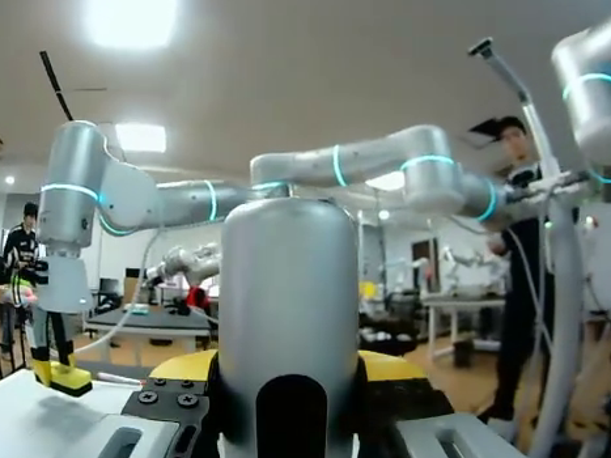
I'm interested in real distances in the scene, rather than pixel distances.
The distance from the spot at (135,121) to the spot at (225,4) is 172 centimetres.
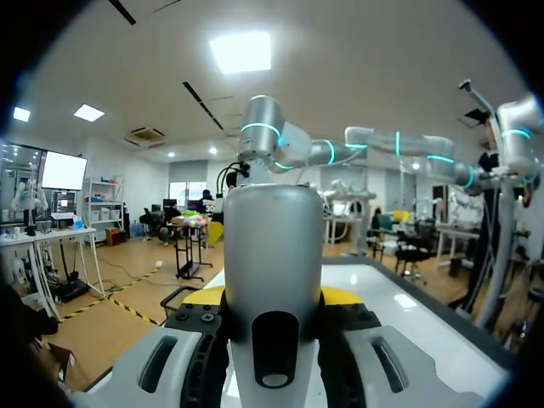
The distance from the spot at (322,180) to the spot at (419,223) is 268 centimetres.
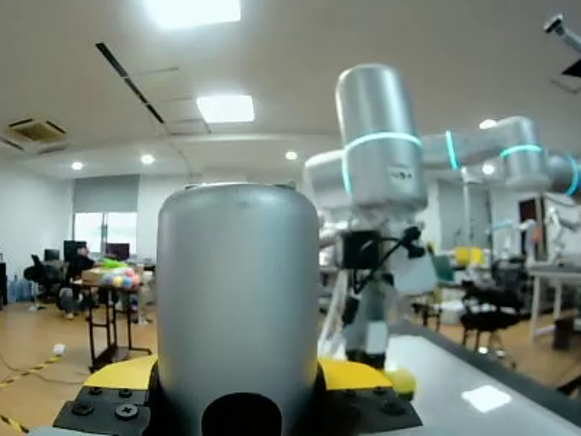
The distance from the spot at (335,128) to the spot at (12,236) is 531 centimetres.
